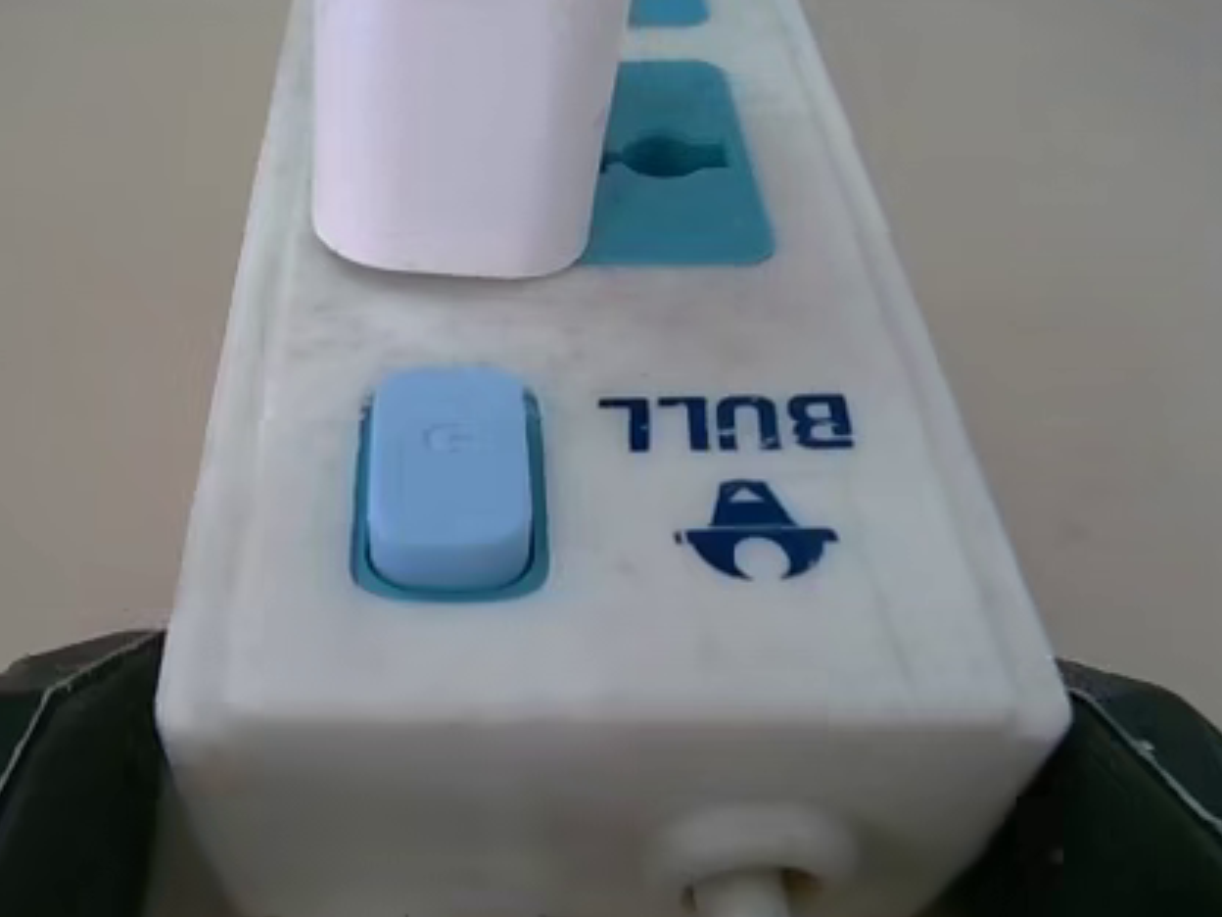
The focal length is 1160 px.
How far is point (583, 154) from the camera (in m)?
0.09
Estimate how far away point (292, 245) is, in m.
0.10
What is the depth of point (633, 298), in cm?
9.5
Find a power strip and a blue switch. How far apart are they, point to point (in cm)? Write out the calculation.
Power strip: pixel (768, 662), depth ≈ 7.2 cm
Blue switch: pixel (447, 489), depth ≈ 7.8 cm
Gap in the image plane ≈ 2.3 cm
Depth gap = 7.8 - 7.2 = 0.6 cm
Distance = sqrt(gap in the image plane^2 + depth gap^2) = sqrt(2.3^2 + 0.6^2) = 2.4 cm
